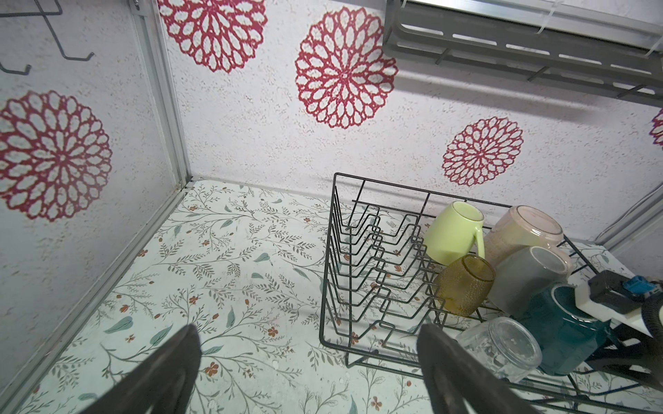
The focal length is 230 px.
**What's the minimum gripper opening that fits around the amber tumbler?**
roughly 9.5 cm

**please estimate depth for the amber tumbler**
The depth is 36.5 cm.

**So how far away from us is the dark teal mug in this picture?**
Around 29.5 cm.

